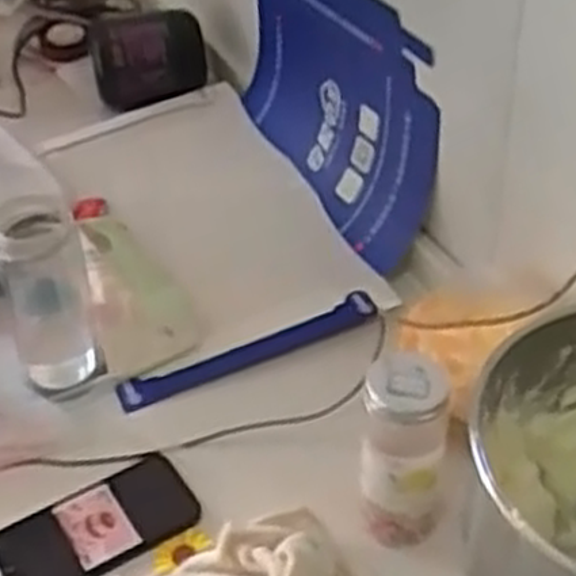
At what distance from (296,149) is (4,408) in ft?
1.487

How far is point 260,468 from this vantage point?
0.876 meters

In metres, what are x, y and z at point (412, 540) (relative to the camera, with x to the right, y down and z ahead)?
(0.094, 0.190, 0.812)

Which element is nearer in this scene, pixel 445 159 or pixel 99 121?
pixel 445 159

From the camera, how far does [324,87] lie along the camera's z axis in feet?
3.595

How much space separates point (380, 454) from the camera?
0.749 m

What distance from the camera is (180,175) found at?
3.929 ft

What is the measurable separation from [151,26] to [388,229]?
413 millimetres

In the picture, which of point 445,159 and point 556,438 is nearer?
point 556,438

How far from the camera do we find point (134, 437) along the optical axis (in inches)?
35.20

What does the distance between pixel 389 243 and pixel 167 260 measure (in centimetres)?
24.0

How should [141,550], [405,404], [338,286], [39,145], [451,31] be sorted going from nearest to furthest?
1. [405,404]
2. [141,550]
3. [451,31]
4. [338,286]
5. [39,145]

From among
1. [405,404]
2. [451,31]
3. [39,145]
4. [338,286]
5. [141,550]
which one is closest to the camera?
[405,404]

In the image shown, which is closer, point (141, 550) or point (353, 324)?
point (141, 550)

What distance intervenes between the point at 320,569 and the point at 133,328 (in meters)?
0.290

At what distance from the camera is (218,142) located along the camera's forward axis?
4.025 ft

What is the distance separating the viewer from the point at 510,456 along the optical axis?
697 mm

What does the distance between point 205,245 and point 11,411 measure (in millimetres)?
314

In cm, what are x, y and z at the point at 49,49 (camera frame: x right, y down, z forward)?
(-30.6, -30.5, 134.7)

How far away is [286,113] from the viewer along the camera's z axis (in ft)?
3.861

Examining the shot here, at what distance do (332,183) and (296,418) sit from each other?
31.4cm

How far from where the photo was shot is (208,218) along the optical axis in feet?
3.742

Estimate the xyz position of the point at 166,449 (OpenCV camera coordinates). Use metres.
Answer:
(-0.100, 0.132, 0.882)
